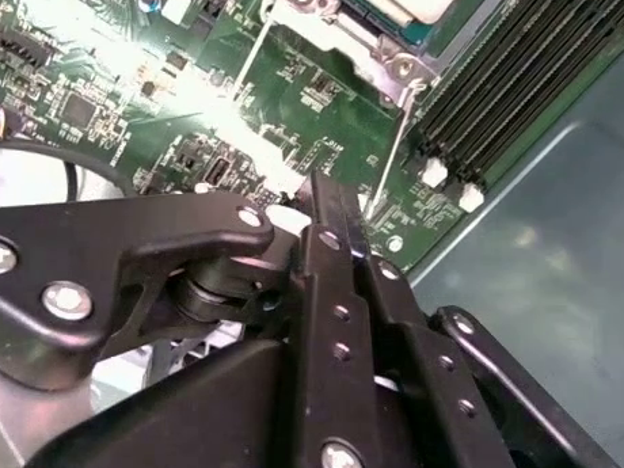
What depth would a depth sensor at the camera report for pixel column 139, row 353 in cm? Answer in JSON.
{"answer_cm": 17.9}

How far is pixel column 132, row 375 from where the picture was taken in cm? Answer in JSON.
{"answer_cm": 17.7}

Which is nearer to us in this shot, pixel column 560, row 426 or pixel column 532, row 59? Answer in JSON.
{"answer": "pixel column 560, row 426"}

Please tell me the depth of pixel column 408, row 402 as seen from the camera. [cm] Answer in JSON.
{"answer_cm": 9.0}

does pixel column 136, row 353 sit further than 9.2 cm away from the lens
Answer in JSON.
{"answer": true}

